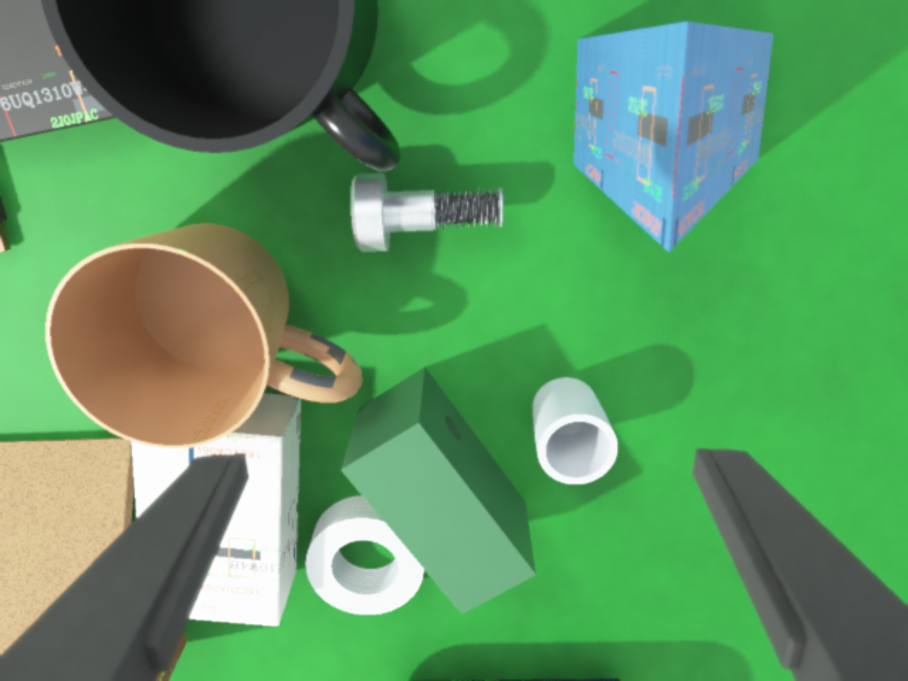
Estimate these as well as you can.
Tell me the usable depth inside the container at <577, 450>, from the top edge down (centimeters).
3.5 cm
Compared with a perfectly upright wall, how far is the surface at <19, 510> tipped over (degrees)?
54 degrees
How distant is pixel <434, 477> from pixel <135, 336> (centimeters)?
13.9 cm
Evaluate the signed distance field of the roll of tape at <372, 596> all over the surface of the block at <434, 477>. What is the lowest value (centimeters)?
1.2 cm
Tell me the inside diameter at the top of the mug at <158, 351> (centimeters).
7.5 cm
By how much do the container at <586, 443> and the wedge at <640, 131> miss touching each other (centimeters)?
9.3 cm
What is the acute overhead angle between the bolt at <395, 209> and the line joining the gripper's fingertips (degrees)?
1 degree
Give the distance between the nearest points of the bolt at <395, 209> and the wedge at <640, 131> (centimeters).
3.1 cm
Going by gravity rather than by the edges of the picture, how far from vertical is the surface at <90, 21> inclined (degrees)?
1 degree
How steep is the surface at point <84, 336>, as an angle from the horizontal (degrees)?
84 degrees
